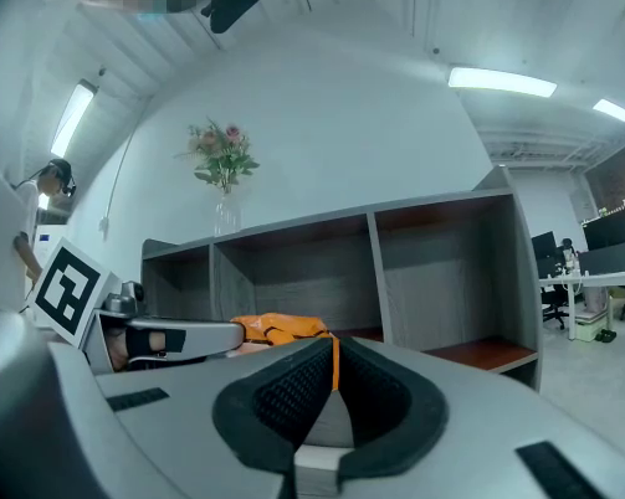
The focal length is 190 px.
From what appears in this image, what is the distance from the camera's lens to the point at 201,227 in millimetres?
577

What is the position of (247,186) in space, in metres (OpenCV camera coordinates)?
(-0.194, -0.184, 0.538)

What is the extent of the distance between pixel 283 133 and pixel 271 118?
10.6 centimetres

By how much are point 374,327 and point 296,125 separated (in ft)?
1.97

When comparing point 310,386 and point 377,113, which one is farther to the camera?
point 377,113

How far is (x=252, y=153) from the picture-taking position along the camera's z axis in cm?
55.9

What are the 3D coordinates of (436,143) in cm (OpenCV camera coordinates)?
(31.1, -27.7, 37.7)

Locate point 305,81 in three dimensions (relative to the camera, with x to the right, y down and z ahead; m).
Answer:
(-0.048, -0.623, 0.562)

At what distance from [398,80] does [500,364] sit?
0.79 meters

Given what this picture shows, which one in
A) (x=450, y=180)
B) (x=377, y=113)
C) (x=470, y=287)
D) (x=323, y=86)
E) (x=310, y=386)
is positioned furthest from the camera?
(x=323, y=86)

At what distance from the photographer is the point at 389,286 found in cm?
36.5

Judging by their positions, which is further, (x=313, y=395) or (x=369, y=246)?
(x=369, y=246)

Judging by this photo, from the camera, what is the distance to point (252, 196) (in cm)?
52.4

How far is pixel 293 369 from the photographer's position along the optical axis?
0.07 metres

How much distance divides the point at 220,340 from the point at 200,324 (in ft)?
0.07

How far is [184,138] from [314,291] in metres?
0.93

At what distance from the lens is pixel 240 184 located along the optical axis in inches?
21.64

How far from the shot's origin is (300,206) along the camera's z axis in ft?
1.54

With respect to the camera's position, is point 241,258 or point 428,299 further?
point 241,258

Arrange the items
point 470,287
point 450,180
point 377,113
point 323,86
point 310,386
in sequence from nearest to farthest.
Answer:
point 310,386
point 470,287
point 450,180
point 377,113
point 323,86

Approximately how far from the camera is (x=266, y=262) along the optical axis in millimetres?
467

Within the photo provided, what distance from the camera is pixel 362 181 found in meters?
0.43

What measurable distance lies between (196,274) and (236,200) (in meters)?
0.27
